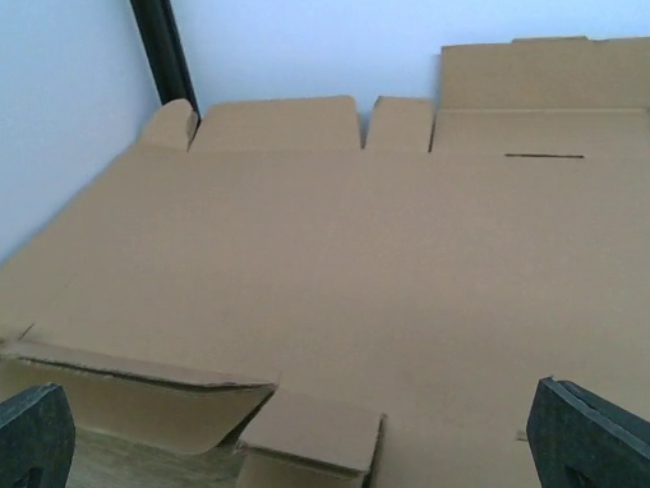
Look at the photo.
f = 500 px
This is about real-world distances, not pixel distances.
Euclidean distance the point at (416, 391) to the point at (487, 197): 181 millimetres
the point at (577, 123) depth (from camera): 434 millimetres
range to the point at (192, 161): 471 millimetres
